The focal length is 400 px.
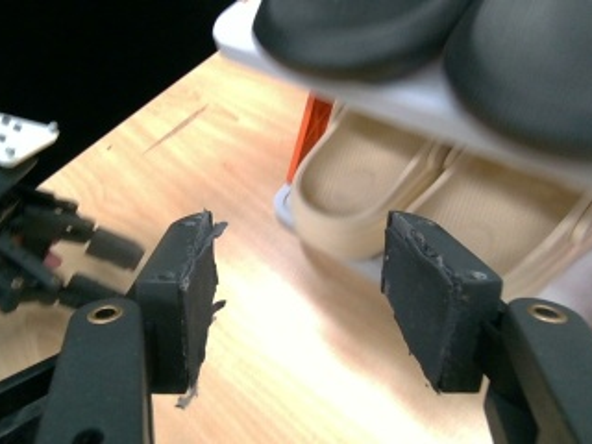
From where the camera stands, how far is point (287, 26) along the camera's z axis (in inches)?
7.15

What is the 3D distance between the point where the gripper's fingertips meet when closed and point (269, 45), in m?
0.117

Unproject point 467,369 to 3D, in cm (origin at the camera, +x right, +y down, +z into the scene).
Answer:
(3.2, 2.7, 7.7)

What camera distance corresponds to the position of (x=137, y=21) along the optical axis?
1049 millimetres

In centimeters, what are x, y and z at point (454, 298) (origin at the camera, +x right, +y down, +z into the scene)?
(2.8, 1.4, 7.3)

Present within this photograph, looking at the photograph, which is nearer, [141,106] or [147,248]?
[147,248]

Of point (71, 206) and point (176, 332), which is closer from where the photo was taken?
point (176, 332)

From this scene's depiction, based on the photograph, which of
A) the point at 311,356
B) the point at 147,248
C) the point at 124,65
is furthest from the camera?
the point at 124,65

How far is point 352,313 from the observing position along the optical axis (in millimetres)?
291

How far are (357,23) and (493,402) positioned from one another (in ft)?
0.489

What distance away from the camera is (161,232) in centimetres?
36.2

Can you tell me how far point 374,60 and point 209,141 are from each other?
288 mm

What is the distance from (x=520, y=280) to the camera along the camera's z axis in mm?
220

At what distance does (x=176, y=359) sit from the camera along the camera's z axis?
7.2 cm

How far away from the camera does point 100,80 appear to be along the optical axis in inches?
43.02

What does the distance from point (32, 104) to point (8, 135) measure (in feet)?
3.274

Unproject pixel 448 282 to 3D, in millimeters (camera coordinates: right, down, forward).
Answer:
(27, 11, 74)

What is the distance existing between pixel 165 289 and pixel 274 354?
0.229 m

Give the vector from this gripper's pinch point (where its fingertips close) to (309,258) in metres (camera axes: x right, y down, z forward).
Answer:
(0.010, 0.022, 0.210)

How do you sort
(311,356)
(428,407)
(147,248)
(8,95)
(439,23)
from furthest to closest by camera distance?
(8,95)
(147,248)
(311,356)
(428,407)
(439,23)

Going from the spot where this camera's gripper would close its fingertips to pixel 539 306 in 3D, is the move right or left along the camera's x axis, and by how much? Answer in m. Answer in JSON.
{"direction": "right", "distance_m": 0.040}

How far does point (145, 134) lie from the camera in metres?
0.449

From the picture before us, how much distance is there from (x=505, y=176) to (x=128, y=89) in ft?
3.768

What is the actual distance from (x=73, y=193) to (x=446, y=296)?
0.433 m

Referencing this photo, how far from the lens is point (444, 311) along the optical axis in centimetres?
7.6

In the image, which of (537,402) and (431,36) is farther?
(431,36)

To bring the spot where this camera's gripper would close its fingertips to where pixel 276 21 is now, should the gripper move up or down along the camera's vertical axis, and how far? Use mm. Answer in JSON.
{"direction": "up", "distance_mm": 100}
